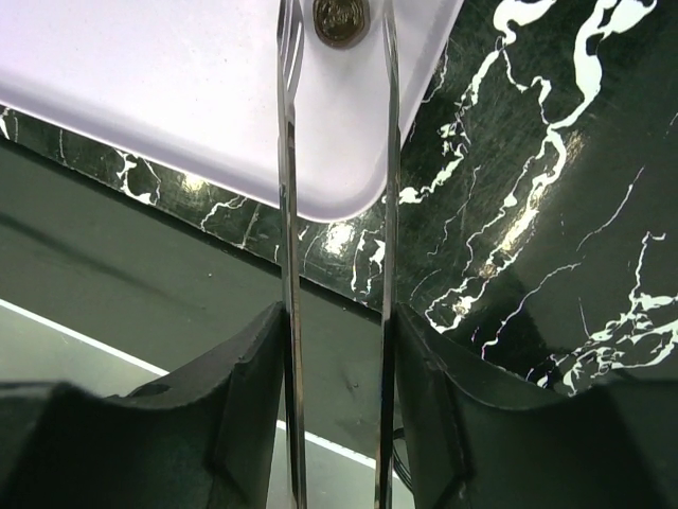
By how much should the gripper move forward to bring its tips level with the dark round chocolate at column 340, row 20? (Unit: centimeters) 13.0 centimeters
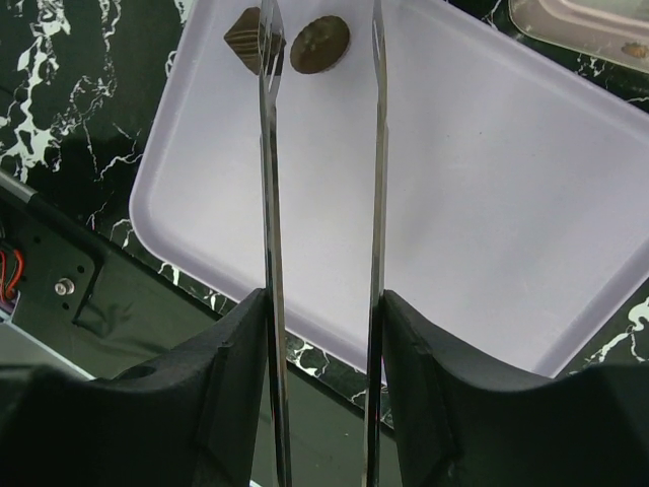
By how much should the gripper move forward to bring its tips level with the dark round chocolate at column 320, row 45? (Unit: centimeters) 13.9 centimeters
